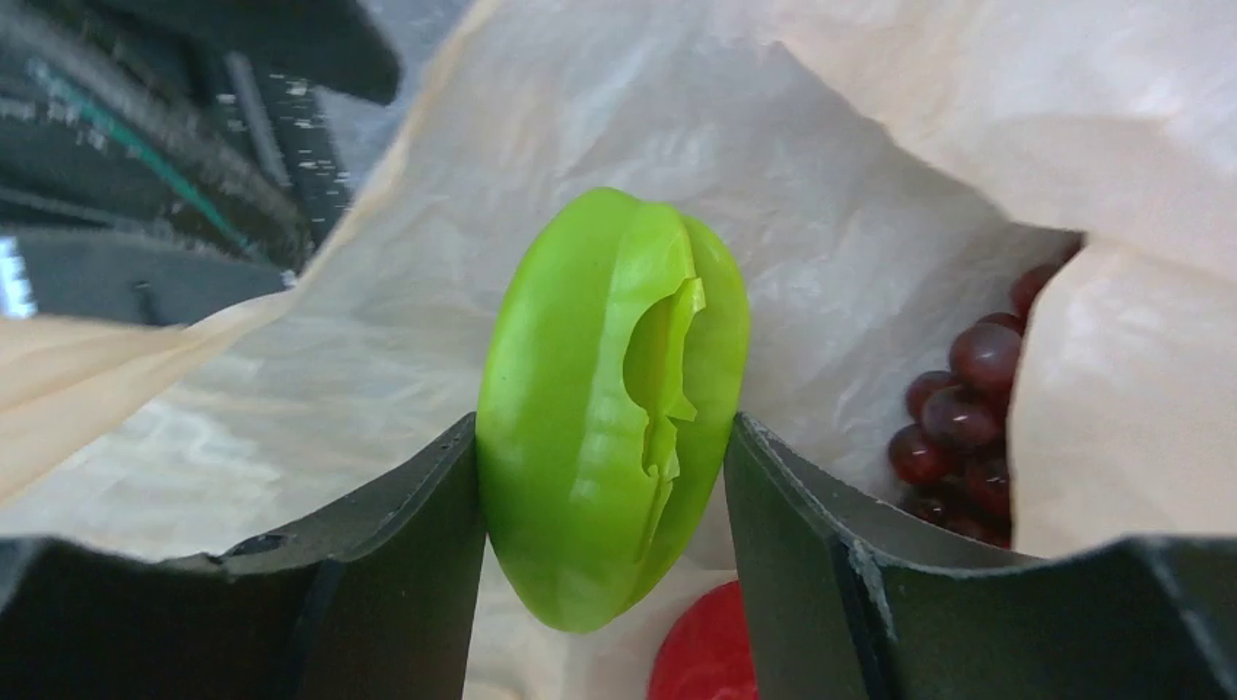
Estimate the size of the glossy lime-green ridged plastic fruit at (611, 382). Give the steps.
Actual size: about 9.0 cm
Opposite edges: (544, 623), (661, 205)
Apparent size = sqrt((661 - 544)^2 + (623 - 205)^2) = 434 px
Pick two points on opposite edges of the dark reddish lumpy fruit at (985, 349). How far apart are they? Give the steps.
Actual size: about 1.9 cm
Opposite edges: (977, 388), (991, 324)
Apparent size = sqrt((991 - 977)^2 + (388 - 324)^2) = 66 px
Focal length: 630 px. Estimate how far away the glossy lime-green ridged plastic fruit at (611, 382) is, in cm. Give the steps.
Distance from the camera = focal length * actual size / apparent size = 630 * 9.0 / 434 = 13.1 cm
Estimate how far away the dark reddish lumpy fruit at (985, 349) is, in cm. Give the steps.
Distance from the camera = focal length * actual size / apparent size = 630 * 1.9 / 66 = 18.1 cm
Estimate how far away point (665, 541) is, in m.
0.132
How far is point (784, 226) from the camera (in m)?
0.234
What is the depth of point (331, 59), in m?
0.153
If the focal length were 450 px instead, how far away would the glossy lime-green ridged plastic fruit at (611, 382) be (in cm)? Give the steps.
Distance from the camera = focal length * actual size / apparent size = 450 * 9.0 / 434 = 9.3 cm
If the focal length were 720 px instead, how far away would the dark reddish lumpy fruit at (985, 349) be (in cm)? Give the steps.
Distance from the camera = focal length * actual size / apparent size = 720 * 1.9 / 66 = 20.7 cm
